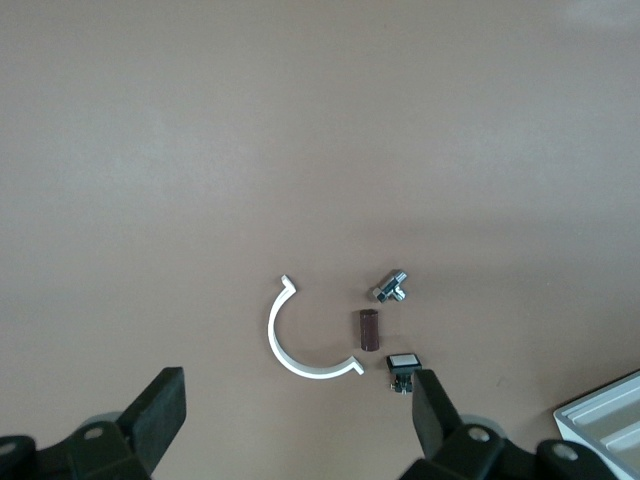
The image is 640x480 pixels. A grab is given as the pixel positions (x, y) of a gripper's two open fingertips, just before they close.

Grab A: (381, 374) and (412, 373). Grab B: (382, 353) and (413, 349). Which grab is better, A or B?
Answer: A

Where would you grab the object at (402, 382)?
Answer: [[383, 375], [410, 371]]

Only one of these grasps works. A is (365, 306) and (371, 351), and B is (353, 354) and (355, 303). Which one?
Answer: A

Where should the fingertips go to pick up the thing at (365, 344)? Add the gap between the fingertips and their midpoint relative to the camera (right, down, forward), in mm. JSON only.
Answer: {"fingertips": [[353, 329], [382, 327]], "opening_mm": 47, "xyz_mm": [72, 136, 624]}

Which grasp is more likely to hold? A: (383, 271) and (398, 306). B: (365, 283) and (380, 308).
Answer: A

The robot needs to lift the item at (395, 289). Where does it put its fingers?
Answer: [[382, 274], [404, 302]]

